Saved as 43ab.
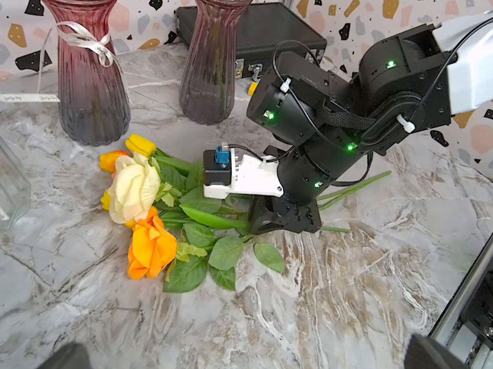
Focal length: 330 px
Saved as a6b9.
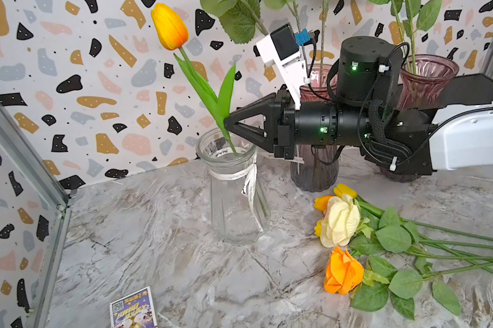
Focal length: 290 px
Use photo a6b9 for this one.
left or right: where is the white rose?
right
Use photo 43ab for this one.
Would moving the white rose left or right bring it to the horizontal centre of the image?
right
